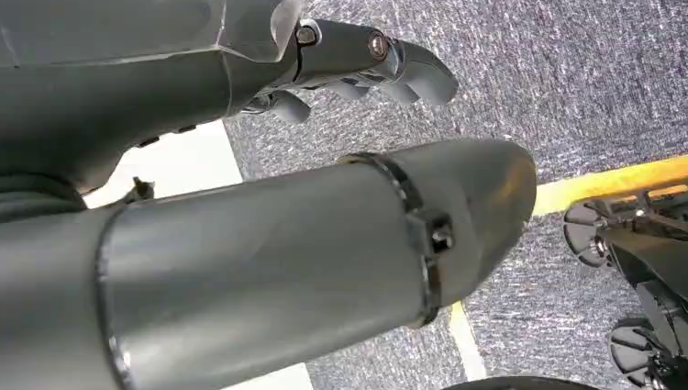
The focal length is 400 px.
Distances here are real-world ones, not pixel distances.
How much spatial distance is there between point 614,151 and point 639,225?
95 millimetres

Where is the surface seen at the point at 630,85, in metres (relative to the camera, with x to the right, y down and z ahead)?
(0.331, -0.126, 0.450)

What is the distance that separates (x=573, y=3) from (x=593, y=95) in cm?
11.4

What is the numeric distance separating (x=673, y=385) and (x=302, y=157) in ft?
2.314

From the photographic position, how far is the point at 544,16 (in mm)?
499

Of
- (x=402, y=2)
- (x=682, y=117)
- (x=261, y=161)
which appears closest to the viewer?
(x=682, y=117)

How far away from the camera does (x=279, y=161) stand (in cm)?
94.0

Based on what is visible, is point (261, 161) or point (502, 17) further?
point (261, 161)

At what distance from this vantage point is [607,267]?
51.2 centimetres

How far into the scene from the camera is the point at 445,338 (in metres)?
0.727

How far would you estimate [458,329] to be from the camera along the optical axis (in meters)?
0.701

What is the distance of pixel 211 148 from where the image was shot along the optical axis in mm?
1041

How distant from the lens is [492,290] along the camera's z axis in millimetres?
640

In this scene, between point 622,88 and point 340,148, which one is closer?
point 622,88

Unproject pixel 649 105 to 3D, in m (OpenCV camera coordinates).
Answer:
(0.346, -0.101, 0.442)

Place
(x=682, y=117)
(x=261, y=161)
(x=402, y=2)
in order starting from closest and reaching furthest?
1. (x=682, y=117)
2. (x=402, y=2)
3. (x=261, y=161)

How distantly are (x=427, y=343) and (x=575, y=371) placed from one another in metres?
0.260

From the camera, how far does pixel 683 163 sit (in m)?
0.429

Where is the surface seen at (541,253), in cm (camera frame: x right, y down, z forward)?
(28.7, 8.6, 57.2)

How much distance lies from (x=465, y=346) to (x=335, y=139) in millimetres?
455

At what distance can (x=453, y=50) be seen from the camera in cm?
59.2

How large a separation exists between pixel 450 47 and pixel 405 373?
62.8 centimetres
